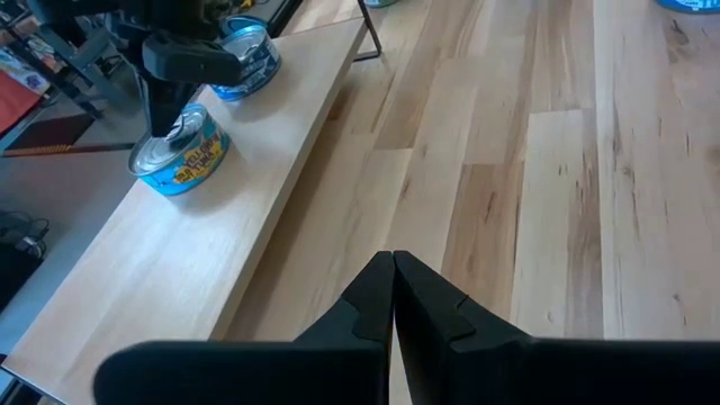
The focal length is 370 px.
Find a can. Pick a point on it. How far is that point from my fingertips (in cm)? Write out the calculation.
Where the fingertips would meet: pixel (396, 269), depth: about 11.0 cm
Can: pixel (176, 161), depth: about 30.1 cm
Ahead = object depth - fingertip depth = 30.1 - 11.0 = 19.1 cm
Right of the fingertips: about -16.5 cm
Down from the fingertips: about -5.6 cm
Total distance = sqrt(ahead^2 + right^2 + down^2) = sqrt(19.1^2 + (-16.5)^2 + (-5.6)^2) = 25.9 cm
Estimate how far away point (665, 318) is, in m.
0.17
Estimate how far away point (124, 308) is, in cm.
26.3
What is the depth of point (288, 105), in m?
0.34
